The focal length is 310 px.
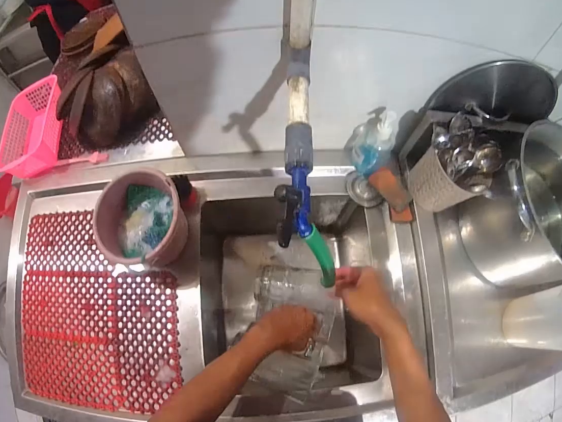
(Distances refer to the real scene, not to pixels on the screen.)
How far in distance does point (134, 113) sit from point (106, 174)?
15.7cm

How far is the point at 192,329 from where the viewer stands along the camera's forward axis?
0.559 meters

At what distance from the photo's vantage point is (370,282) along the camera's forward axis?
43.4cm

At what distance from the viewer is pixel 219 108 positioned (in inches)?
21.12

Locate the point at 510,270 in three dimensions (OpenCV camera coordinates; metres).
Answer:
(0.491, 0.122, 0.532)

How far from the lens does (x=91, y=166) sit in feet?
2.217

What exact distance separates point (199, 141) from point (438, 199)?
493mm

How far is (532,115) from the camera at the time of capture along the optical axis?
0.503 m

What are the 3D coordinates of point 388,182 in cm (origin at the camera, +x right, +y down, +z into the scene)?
(22.3, -6.1, 62.7)

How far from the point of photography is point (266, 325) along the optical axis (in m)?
0.487

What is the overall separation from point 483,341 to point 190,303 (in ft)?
2.071

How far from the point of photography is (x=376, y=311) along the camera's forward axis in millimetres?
400

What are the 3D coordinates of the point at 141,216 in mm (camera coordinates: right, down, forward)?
(-275, 7, 575)

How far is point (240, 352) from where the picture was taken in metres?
0.421

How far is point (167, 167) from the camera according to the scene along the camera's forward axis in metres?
0.674
